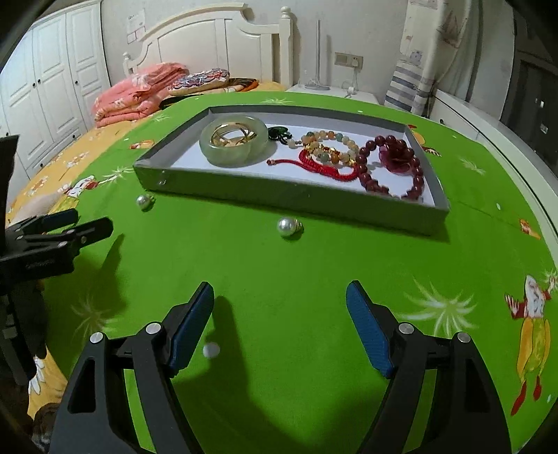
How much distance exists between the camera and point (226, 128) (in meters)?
0.232

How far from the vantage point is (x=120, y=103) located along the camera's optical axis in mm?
943

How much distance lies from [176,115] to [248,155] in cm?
29.4

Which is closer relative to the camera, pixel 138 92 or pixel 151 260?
pixel 151 260

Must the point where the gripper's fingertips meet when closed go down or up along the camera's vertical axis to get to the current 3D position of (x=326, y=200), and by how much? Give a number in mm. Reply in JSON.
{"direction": "up", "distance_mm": 59}

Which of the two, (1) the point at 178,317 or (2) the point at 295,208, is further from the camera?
(2) the point at 295,208

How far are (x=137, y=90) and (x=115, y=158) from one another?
1163mm

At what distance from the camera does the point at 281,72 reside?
1.123 m

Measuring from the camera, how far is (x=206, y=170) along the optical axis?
0.159m

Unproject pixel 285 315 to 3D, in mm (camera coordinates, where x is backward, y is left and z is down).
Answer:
(-119, -3, 49)

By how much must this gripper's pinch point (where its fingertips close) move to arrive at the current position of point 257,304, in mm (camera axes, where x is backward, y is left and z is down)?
(5, 15, 8)

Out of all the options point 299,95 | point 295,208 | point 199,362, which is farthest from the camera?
point 299,95

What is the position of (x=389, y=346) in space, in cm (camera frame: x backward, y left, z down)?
(-6.4, -4.0, 4.2)

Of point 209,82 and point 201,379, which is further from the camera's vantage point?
point 209,82

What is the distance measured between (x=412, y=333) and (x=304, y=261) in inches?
3.44

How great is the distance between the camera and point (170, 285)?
132mm

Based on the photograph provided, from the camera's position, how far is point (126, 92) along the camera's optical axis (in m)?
0.922

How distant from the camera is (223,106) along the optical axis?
0.918 feet

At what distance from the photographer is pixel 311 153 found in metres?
0.224

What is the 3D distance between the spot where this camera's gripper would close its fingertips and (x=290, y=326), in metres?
0.024

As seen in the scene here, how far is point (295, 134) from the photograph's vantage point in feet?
0.850

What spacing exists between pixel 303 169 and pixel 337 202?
70 mm

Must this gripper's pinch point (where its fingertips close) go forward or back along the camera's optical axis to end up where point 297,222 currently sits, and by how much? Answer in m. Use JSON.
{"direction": "forward", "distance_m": 0.025}

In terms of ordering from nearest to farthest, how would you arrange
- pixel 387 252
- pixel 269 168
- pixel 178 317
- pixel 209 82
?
pixel 178 317
pixel 387 252
pixel 269 168
pixel 209 82

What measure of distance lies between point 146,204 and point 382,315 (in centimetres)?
21.2

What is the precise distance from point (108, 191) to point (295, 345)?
0.277 meters

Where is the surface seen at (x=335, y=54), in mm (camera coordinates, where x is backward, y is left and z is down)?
(-964, -339, -1082)
